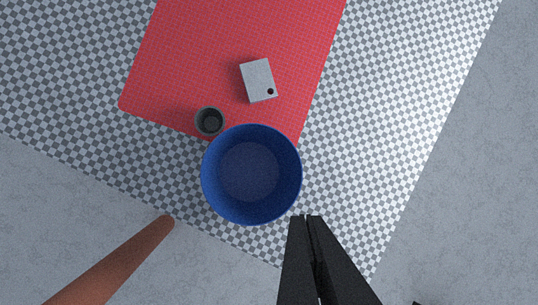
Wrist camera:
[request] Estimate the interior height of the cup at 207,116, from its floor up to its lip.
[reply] roughly 1.6 inches
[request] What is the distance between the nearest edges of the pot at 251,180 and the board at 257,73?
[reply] roughly 2.4 inches
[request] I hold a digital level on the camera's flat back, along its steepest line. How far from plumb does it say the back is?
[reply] roughly 83°
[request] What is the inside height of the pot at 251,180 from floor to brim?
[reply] roughly 3.9 inches
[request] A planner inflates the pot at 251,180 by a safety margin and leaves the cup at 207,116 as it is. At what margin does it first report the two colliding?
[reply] roughly 0.6 inches
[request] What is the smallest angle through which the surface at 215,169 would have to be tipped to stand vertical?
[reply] roughly 21°
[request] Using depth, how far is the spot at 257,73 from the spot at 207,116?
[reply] roughly 5.1 inches
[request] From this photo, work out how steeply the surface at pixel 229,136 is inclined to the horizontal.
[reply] roughly 77°
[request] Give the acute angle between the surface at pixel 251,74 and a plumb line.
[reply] roughly 90°
